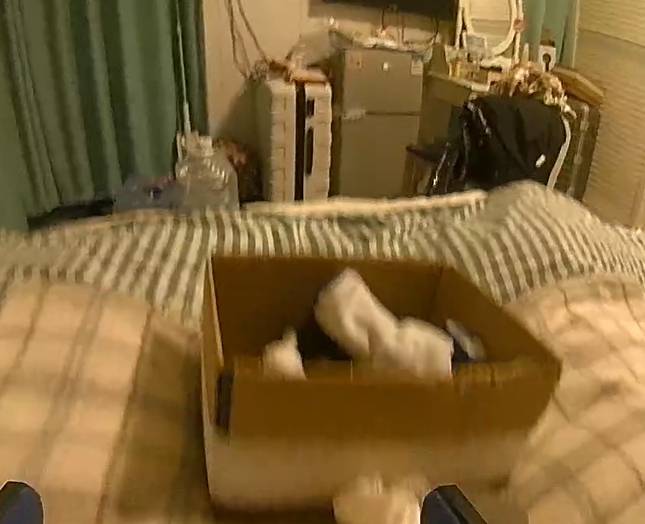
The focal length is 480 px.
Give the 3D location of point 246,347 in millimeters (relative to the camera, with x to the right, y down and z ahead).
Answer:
(-65, 73, 406)

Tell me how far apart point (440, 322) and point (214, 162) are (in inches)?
59.31

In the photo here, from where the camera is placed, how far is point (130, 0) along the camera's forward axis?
1.91 metres

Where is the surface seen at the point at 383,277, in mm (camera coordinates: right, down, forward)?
(54, 13, 424)

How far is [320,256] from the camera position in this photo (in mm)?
404

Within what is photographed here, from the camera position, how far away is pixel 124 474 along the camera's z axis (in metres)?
0.24

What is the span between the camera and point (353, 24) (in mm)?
2228

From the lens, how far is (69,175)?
2.17 meters

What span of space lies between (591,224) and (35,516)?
0.69 metres

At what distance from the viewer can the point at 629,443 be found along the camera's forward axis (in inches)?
11.06

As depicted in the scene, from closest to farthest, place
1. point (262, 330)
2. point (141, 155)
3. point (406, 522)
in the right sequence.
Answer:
point (406, 522) < point (262, 330) < point (141, 155)

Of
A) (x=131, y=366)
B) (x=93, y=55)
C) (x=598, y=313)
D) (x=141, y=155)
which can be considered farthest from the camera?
(x=141, y=155)

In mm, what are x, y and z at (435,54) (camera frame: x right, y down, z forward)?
(621, -1092, 2327)

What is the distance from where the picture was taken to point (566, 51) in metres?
2.57

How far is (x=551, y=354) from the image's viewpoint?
0.29 metres

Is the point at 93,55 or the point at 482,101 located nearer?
the point at 482,101

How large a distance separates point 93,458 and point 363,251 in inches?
16.84

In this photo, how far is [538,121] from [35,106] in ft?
6.89

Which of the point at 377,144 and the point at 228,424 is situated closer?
the point at 228,424

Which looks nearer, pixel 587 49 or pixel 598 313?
pixel 598 313

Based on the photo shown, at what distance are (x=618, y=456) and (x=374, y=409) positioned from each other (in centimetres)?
19.7

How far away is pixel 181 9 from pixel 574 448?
232.8 centimetres

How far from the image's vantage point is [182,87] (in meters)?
2.20
